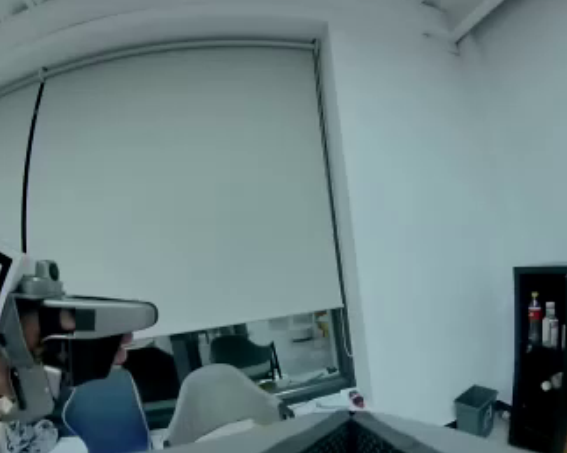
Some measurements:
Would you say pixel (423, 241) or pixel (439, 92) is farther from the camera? Pixel (439, 92).
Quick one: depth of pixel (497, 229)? 1.33 meters.
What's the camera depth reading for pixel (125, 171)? 1.39 meters.
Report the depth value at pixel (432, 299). 1.22 meters.
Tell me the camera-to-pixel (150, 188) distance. 1.39 meters.
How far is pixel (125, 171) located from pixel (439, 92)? 1.90 meters.
